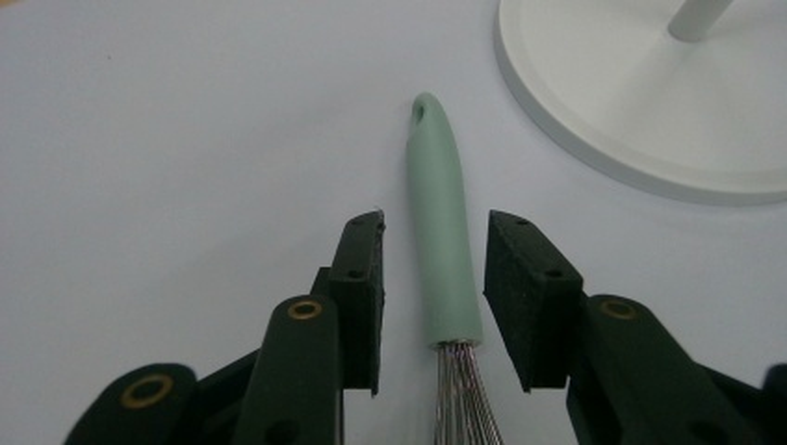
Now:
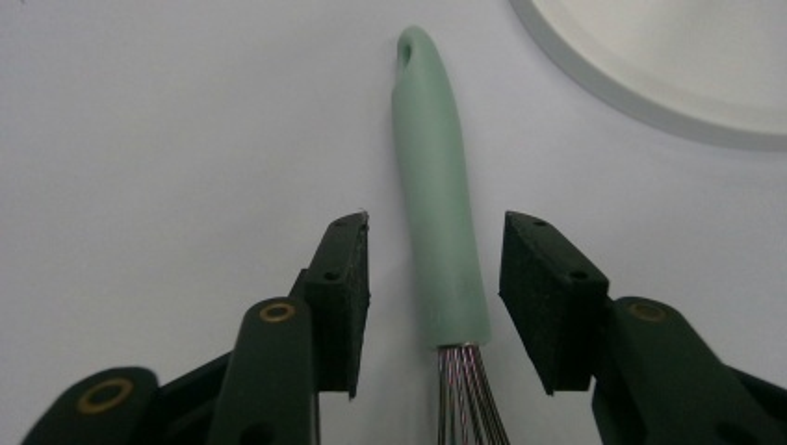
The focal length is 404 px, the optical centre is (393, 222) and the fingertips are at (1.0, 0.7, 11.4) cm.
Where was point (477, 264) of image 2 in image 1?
[471, 267]
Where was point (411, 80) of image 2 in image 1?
[422, 134]
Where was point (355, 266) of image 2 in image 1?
[377, 264]
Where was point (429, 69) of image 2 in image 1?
[438, 126]
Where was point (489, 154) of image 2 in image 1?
[484, 196]
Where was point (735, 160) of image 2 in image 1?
[687, 211]
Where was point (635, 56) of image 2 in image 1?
[606, 127]
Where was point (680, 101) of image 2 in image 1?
[641, 162]
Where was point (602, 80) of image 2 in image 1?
[579, 144]
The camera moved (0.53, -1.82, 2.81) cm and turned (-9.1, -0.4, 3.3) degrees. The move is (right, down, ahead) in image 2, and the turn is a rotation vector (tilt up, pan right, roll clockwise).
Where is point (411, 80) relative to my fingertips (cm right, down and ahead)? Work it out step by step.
Match in image 1: (422, 134)
Lens distortion: small
Corrected for the turn = (422, 134) rotated by (9.1, 0.4, -3.3) degrees = (419, 62)
Shift in y = 62 - 80 = -18 px
Pixels from centre = 62 - 222 = -160 px
Depth = (focal length × move down - pixels from centre × move ahead) / shift = (404 × (-1.82) - (-160) × 2.81) / (-18) = (-735.28 - (-449.6)) / (-18) = -285.68 / (-18) = 15.9 cm
Right of the camera = (x - centre x) × depth / focal length = (411 - 393) × 15.9 / 404 = 0.7 cm
Down from the camera = (y - centre y) × depth / focal length = (80 - 222) × 15.9 / 404 = -5.6 cm
From the fingertips = (right, down, depth) - fingertips = (0.7, -5.6, 15.9) - (1.0, 0.7, 11.4) = (-0.3, -6.3, 4.5) cm
Is that point where the fingertips would close? no
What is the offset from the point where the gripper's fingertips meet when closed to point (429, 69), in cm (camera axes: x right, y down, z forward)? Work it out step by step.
Match in image 1: (438, 126)
Lens distortion: small
Corrected for the turn = (438, 126) rotated by (9.1, 0.4, -3.3) degrees = (436, 52)
Shift in y = 52 - 69 = -17 px
Pixels from centre = 52 - 222 = -170 px
Depth = (focal length × move down - pixels from centre × move ahead) / shift = (404 × (-1.82) - (-170) × 2.81) / (-17) = (-735.28 - (-477.7)) / (-17) = -257.58 / (-17) = 15.2 cm
Right of the camera = (x - centre x) × depth / focal length = (429 - 393) × 15.2 / 404 = 1.4 cm
Down from the camera = (y - centre y) × depth / focal length = (69 - 222) × 15.2 / 404 = -5.8 cm
From the fingertips = (right, down, depth) - fingertips = (1.4, -5.8, 15.2) - (1.0, 0.7, 11.4) = (0.4, -6.5, 3.8) cm
Is that point where the fingertips would close? no
